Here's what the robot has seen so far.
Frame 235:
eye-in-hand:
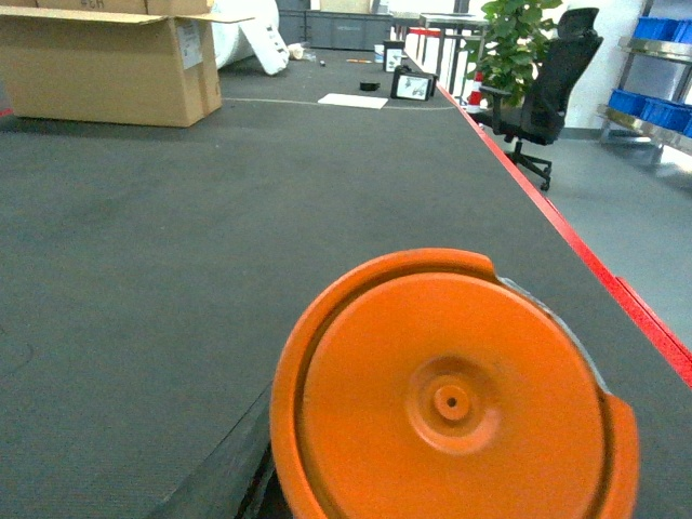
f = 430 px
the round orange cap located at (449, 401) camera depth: 6.7 centimeters
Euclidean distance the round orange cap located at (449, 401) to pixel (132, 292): 52.1 centimeters
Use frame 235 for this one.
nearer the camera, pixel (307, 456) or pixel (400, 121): pixel (307, 456)
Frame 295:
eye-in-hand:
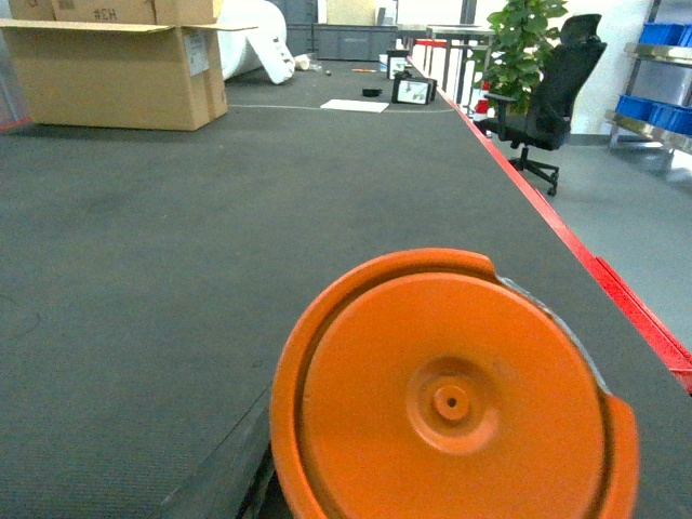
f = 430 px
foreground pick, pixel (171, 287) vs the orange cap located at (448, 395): the orange cap located at (448, 395)
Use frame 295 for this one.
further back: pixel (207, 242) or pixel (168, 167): pixel (168, 167)
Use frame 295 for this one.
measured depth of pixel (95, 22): 105.4 centimeters
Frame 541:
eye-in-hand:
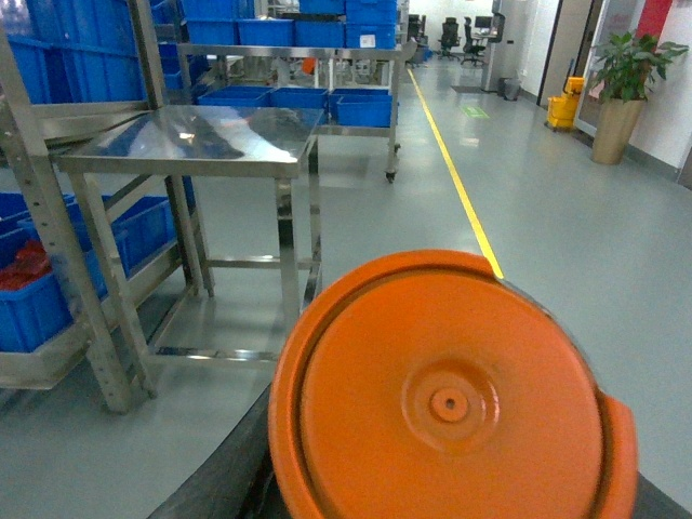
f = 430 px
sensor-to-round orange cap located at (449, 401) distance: 7.0 centimeters
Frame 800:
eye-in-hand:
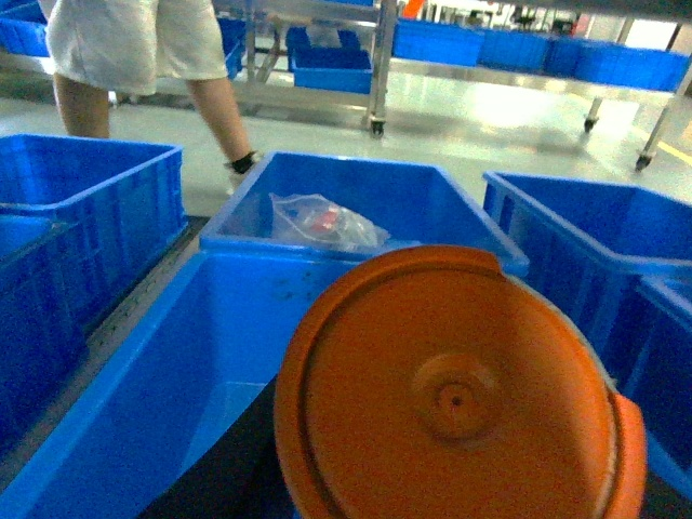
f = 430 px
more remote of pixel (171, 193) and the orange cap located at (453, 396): pixel (171, 193)
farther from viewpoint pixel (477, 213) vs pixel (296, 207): pixel (296, 207)
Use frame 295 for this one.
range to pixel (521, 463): 6.5 centimeters
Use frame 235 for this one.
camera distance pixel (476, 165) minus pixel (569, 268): 35.6 centimeters
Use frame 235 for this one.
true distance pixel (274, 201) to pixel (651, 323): 57.3 centimeters
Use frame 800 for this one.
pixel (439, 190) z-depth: 80.2 centimeters
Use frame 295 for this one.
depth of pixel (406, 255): 6.7 centimeters
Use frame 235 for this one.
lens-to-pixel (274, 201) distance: 74.9 centimeters
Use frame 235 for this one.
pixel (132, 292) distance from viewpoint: 51.0 centimeters
